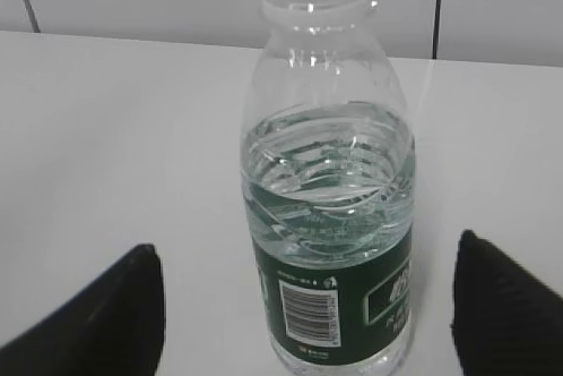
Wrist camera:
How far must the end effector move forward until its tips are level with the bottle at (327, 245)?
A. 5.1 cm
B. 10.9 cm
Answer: A. 5.1 cm
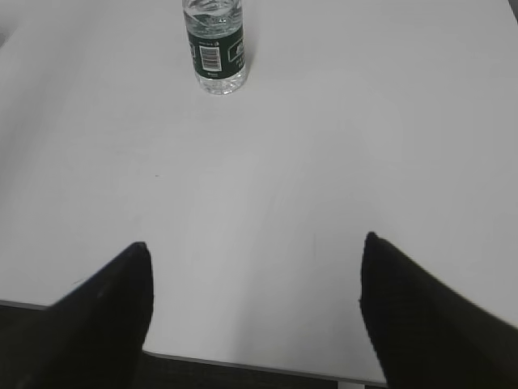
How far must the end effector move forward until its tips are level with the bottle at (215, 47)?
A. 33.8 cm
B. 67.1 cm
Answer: A. 33.8 cm
